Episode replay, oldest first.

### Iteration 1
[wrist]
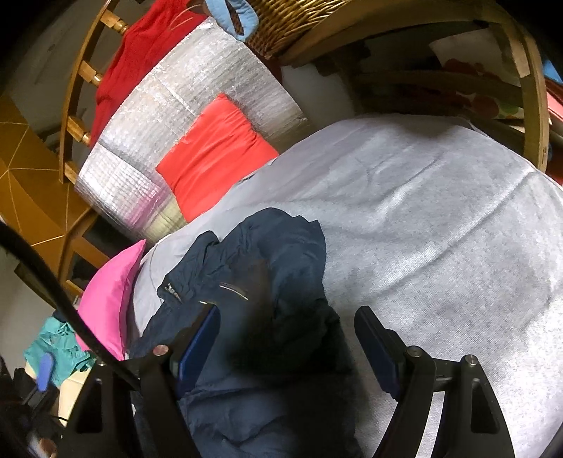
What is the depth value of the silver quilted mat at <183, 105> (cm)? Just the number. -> 62.3
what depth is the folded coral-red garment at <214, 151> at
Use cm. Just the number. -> 64.4
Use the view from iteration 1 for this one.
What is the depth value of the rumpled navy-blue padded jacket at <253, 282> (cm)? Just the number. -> 23.6
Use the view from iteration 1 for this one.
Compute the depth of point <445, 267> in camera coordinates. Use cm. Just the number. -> 14.4

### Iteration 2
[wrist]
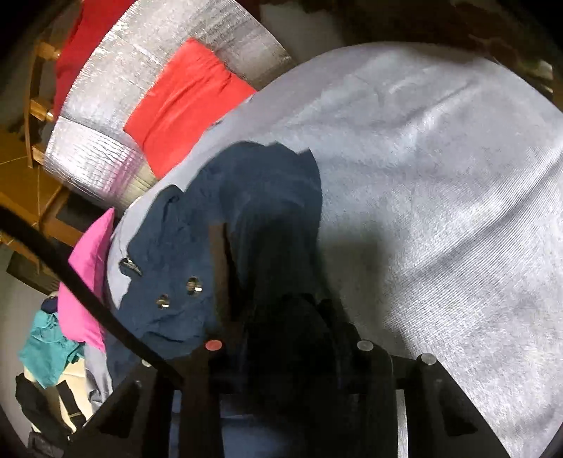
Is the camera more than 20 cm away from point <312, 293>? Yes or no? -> no
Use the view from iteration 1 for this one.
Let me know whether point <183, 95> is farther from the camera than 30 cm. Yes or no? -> yes
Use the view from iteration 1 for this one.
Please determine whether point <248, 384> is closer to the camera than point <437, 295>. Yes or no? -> no
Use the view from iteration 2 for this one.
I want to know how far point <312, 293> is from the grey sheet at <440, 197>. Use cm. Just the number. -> 8.9
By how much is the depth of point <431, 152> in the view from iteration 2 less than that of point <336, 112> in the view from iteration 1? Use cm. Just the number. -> 65.9
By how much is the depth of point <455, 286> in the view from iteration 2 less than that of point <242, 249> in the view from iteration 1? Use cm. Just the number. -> 22.6
